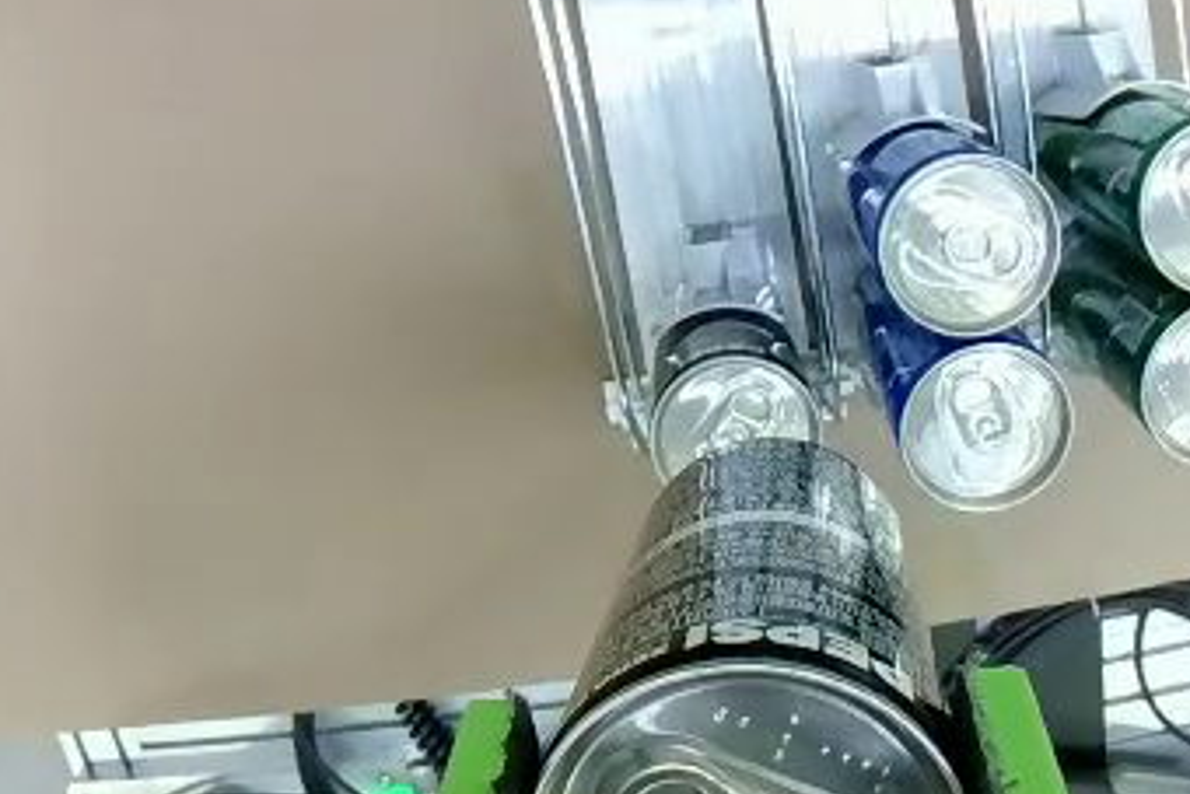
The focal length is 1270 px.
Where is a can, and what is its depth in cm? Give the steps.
Location: (957, 225)
Opposite edges: (878, 272), (1034, 179)
Span in pixels = sqrt((1034 - 878)**2 + (272 - 179)**2) = 182 px
Physical span ~ 5.2 cm
Distance from the camera = focal length * physical span / span in pixels = 1270 * 5.2 / 182 = 36.3 cm
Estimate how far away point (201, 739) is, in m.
0.741
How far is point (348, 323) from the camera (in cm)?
50.3
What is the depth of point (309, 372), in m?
0.510
